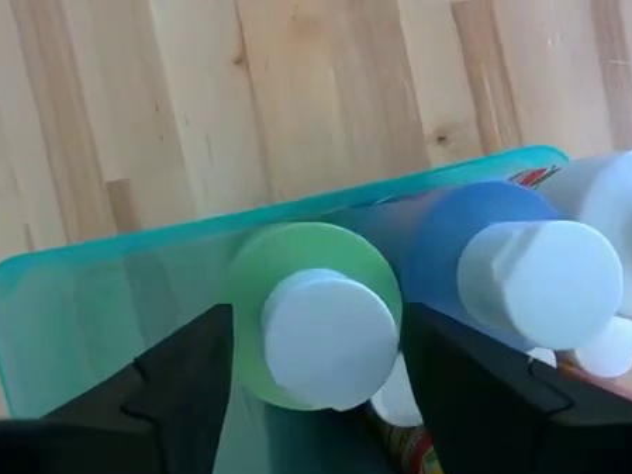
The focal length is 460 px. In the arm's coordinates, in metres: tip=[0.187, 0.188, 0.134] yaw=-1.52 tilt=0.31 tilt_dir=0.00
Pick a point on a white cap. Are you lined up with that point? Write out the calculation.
White cap: at (330, 324)
Where the gripper would land: (329, 327)
Gap right in the picture ≈ -0.002 m
Gap up in the picture ≈ 0.004 m
Picture right, in the arm's axes = (cos(yaw), sin(yaw)) = (cos(-1.52), sin(-1.52)) = (0.051, -0.999)
Picture up, in the arm's axes = (-sin(yaw), cos(yaw)) = (0.999, 0.051)
Move = gap right * picture right + gap up * picture up = -0.002 * (0.051, -0.999) + 0.004 * (0.999, 0.051) = (0.004, 0.002) m
Goal = tip + move = (0.187, 0.188) + (0.004, 0.002) = (0.191, 0.190) m
Distance to move = sqrt(0.004^2 + 0.002^2) = 0.004 m
Lined up (within 0.02 m)? 0.004 < 0.02, so yes
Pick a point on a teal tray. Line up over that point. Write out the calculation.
Teal tray: at (82, 301)
Where the gripper would land: (329, 327)
Gap right in the picture ≈ -0.117 m
Gap up in the picture ≈ -0.016 m (measured parallel to the ground, though from here the point appears above the landing spot)
Picture right, in the arm's axes = (cos(yaw), sin(yaw)) = (cos(-1.52), sin(-1.52)) = (0.051, -0.999)
Picture up, in the arm's axes = (-sin(yaw), cos(yaw)) = (0.999, 0.051)
Move = gap right * picture right + gap up * picture up = -0.117 * (0.051, -0.999) + (-0.016) * (0.999, 0.051) = (-0.022, 0.116) m
Goal = tip + move = (0.187, 0.188) + (-0.022, 0.116) = (0.165, 0.304) m
Distance to move = sqrt((-0.022)^2 + 0.116^2) = 0.118 m
Lined up already (within 0.02 m)? 0.118 >= 0.02, so no
